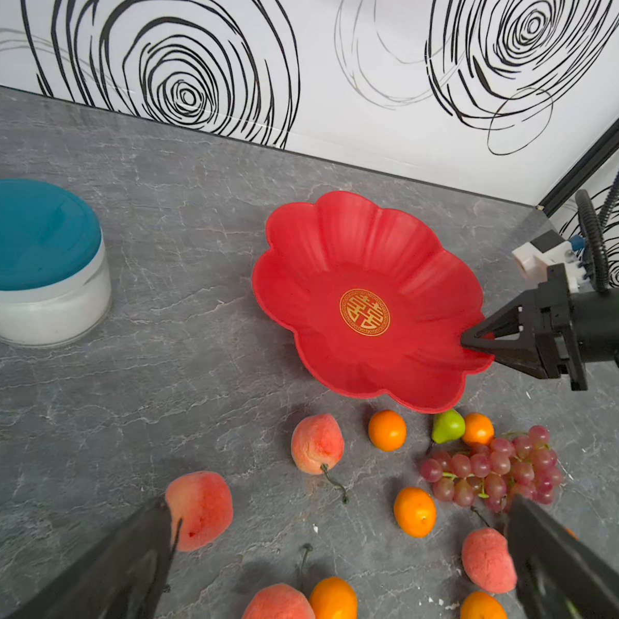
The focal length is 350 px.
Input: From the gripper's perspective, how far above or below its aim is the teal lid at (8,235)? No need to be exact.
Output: 0.03 metres up
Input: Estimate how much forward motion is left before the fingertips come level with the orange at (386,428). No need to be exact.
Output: 0.16 metres
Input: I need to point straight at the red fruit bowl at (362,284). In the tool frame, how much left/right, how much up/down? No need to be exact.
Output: 0.03 metres right / 0.07 metres down
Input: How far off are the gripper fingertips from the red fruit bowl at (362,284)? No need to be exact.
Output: 0.33 metres
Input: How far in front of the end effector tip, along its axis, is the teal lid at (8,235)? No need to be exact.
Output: 0.15 metres
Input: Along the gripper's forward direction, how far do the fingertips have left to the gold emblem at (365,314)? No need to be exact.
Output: 0.28 metres
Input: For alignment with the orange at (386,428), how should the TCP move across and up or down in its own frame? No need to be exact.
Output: 0.04 metres right / 0.13 metres down
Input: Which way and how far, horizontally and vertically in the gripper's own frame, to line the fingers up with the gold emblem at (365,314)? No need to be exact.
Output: 0.03 metres right / 0.08 metres down
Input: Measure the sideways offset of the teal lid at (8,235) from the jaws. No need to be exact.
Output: 0.20 metres left
